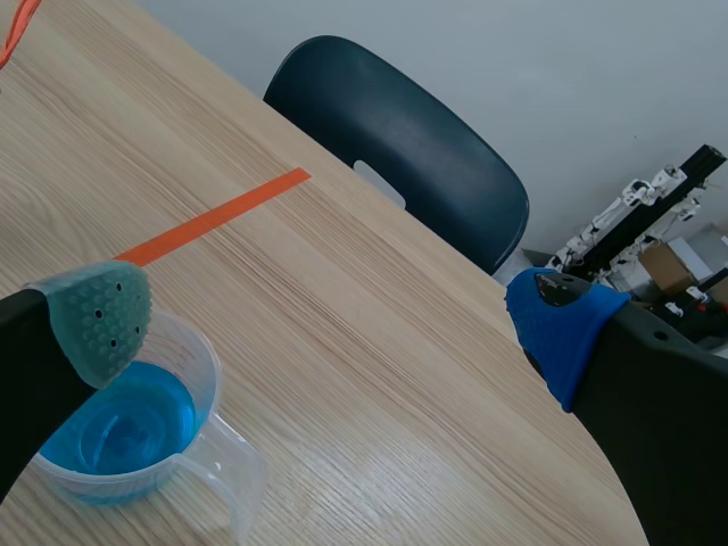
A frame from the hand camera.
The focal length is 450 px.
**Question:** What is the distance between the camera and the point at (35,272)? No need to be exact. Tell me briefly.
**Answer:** Along the camera's viewing axis, the point at (35,272) is 33cm out.

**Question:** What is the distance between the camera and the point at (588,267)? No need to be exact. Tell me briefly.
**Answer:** Along the camera's viewing axis, the point at (588,267) is 197cm out.

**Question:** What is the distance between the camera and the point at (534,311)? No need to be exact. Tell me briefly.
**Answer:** Along the camera's viewing axis, the point at (534,311) is 10cm out.

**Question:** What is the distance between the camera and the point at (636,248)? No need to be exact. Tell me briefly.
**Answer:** Along the camera's viewing axis, the point at (636,248) is 186cm out.

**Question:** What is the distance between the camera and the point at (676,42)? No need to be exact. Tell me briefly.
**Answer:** Along the camera's viewing axis, the point at (676,42) is 127cm out.

